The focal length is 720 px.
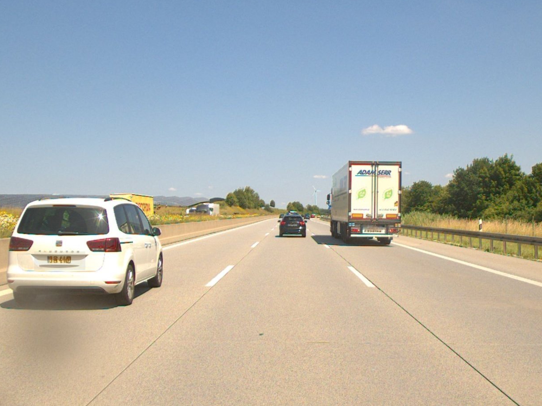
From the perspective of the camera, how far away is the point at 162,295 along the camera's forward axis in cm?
1326

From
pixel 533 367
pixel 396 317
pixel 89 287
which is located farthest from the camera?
pixel 396 317

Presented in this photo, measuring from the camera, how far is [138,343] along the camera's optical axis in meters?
8.39

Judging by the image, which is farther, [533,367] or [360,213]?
[360,213]

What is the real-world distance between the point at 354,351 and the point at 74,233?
3.75 meters

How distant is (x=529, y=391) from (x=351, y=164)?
91.6ft

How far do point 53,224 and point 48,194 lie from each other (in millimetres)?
578

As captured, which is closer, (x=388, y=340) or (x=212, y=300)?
(x=388, y=340)

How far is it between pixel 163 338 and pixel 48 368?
1858 mm

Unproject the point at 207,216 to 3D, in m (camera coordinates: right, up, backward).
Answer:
(-4.83, -0.95, -55.07)

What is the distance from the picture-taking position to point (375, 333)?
9.17 m

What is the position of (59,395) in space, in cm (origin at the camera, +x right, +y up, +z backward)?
(-174, -151, -599)

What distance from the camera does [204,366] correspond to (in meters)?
7.08

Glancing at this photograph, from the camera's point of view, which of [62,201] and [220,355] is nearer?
[220,355]

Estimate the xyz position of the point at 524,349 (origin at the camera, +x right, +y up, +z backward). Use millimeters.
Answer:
(2886, -1593, -8027)

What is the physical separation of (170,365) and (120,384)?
0.91 metres

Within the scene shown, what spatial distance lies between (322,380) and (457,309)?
552 centimetres

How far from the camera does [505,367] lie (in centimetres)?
714

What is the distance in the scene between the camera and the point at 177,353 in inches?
306

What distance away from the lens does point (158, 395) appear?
236 inches

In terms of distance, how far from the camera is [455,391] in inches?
243

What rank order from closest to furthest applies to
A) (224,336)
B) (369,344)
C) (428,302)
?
1. (369,344)
2. (224,336)
3. (428,302)

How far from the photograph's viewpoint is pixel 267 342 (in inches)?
332
